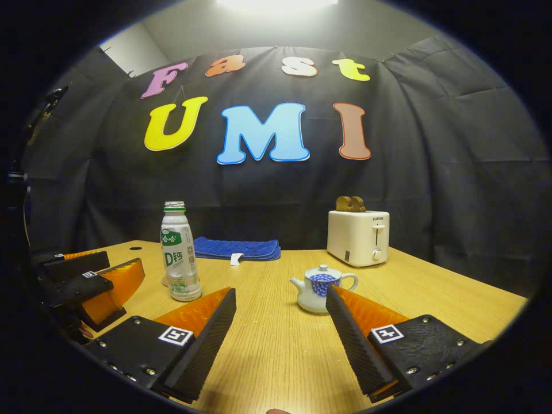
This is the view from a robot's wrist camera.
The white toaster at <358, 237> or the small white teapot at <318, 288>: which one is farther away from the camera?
the white toaster
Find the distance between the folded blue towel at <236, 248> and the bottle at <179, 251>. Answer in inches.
13.3 in
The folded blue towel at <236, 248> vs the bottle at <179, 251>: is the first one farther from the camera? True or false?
true
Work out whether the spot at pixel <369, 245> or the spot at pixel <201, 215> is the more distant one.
the spot at pixel <201, 215>
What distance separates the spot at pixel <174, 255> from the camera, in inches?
10.2 in
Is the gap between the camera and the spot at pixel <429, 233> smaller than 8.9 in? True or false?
false
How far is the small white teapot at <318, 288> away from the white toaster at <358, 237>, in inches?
9.7 in
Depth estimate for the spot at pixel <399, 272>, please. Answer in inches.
13.6 in
